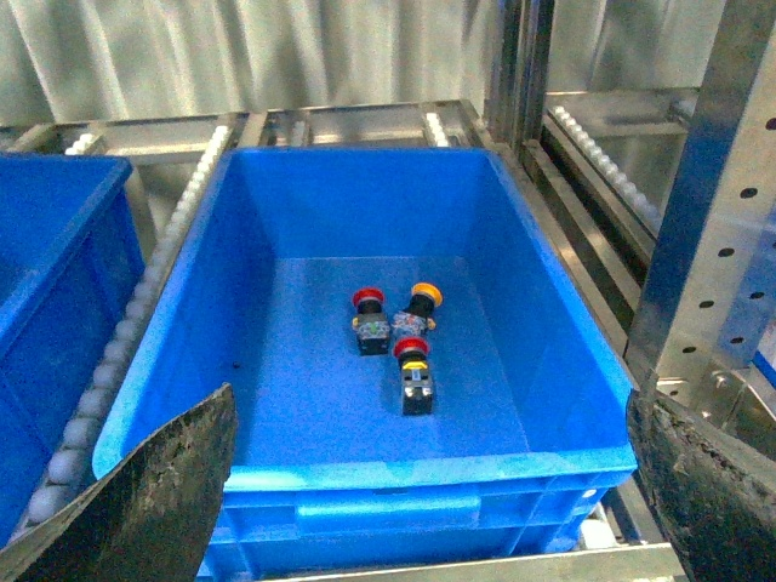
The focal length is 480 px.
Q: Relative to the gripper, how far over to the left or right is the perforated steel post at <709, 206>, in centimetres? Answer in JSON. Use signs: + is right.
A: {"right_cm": 22.9}
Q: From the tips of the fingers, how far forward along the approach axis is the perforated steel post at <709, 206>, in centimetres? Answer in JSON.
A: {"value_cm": 26.6}
